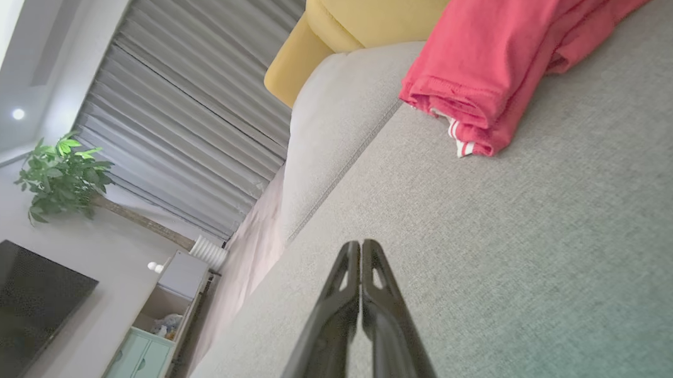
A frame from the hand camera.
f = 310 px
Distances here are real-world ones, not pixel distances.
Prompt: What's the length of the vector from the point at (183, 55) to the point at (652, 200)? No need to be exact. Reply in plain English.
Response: The distance is about 3.9 meters.

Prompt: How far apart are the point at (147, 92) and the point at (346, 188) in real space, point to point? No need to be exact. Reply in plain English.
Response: Looks like 3.8 meters.

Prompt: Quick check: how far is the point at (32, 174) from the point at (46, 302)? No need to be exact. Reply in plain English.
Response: Roughly 1.3 meters in a straight line.

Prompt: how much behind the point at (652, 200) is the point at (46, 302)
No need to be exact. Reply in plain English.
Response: I'd say 2.1 meters.

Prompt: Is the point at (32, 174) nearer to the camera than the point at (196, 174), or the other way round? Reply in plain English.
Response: Should be the point at (32, 174).

